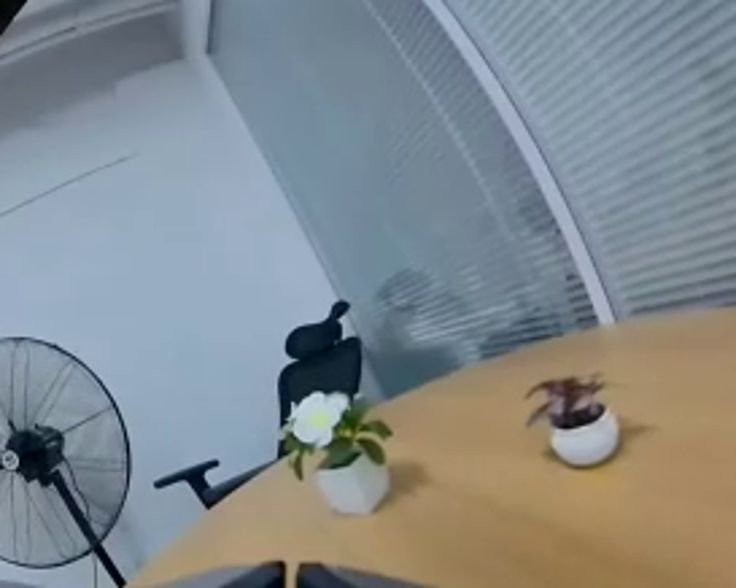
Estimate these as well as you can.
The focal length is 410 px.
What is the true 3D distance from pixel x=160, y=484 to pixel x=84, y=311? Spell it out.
Eighty-seven centimetres.
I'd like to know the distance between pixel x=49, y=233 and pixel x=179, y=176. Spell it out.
Sixty-seven centimetres.
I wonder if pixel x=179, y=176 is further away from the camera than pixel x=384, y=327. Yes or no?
Yes.
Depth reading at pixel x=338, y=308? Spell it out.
One hundred forty centimetres.
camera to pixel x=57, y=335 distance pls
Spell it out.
One hundred forty-five centimetres.
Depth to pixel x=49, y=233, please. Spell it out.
One hundred fifty-three centimetres.
